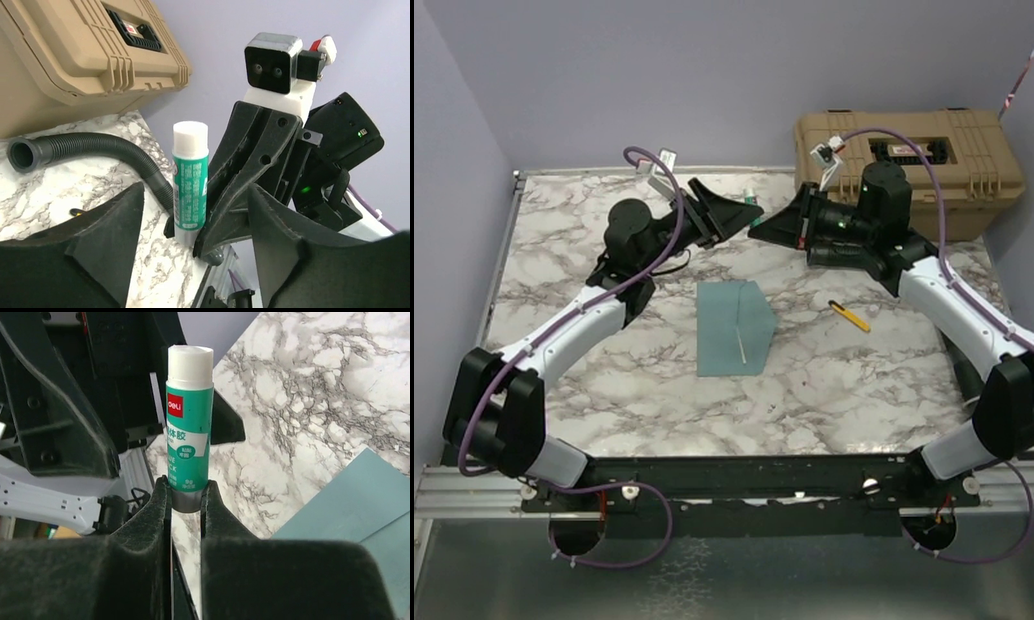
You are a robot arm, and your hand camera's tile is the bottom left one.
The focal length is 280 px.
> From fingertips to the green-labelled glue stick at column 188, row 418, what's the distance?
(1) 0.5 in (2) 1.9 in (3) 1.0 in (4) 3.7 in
(2)
